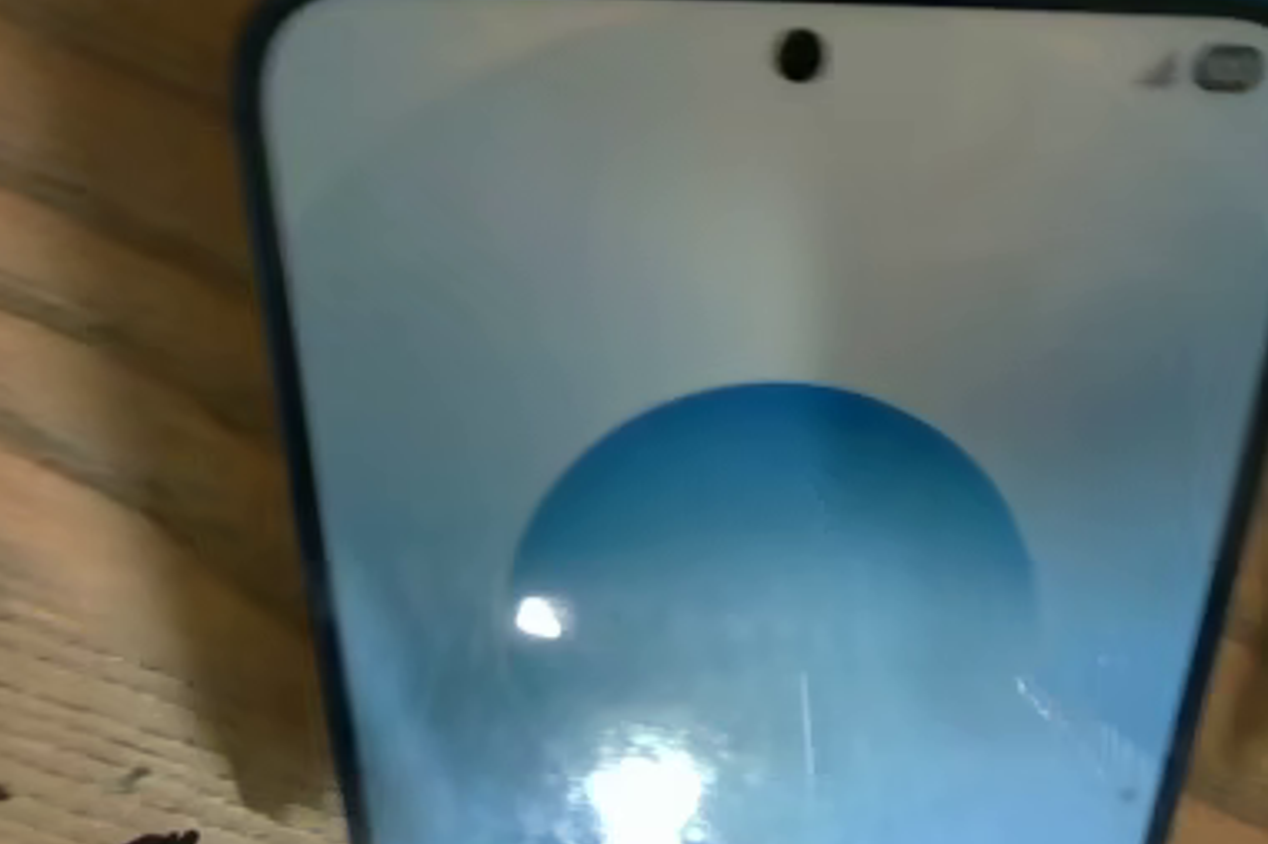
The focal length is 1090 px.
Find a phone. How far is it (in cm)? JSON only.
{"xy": [789, 265], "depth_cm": 8.2}
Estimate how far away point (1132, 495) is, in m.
0.090
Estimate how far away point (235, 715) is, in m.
0.103
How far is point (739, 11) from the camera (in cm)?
7.5
